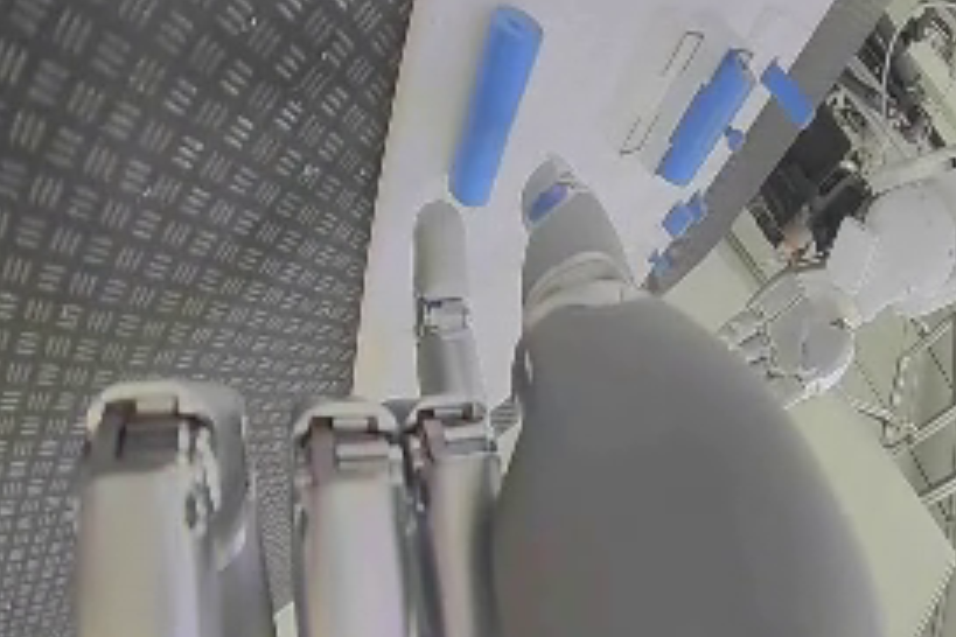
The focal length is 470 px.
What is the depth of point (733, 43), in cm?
19.9
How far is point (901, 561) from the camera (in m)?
1.054
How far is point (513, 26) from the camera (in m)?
0.111
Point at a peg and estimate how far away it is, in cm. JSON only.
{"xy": [495, 103], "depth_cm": 12.2}
